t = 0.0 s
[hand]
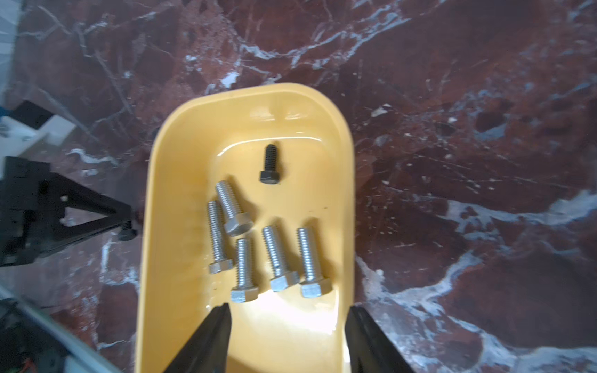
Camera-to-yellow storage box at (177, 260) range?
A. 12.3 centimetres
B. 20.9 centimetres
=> B. 20.9 centimetres
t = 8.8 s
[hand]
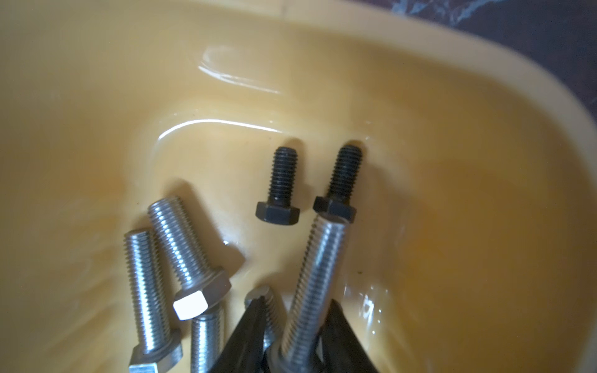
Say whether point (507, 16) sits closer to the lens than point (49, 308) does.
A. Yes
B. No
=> B. No
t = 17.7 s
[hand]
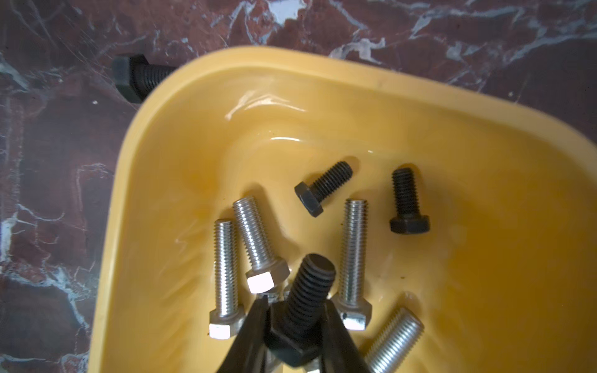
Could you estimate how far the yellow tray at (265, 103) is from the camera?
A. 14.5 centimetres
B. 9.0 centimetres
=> B. 9.0 centimetres
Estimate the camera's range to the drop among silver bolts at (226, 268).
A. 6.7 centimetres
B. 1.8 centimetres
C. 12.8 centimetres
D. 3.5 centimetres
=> C. 12.8 centimetres
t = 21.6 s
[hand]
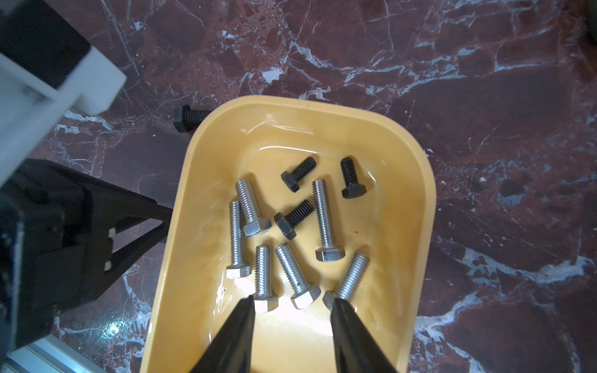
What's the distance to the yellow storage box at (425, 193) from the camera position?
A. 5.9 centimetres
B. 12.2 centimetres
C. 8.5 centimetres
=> B. 12.2 centimetres
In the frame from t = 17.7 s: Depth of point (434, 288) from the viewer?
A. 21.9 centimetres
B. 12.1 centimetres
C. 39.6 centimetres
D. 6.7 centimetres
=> B. 12.1 centimetres
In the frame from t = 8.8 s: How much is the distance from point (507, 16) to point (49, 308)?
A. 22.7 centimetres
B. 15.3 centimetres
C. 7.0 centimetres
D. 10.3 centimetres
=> A. 22.7 centimetres
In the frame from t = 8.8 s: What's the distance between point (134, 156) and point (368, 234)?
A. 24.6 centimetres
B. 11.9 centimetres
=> B. 11.9 centimetres
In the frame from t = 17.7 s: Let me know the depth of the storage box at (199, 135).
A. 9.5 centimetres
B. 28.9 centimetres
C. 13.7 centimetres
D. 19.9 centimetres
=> A. 9.5 centimetres
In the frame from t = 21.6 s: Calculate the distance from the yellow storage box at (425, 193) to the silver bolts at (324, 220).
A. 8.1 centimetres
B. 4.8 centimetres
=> A. 8.1 centimetres
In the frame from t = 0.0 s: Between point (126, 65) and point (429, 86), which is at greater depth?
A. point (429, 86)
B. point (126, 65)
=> B. point (126, 65)
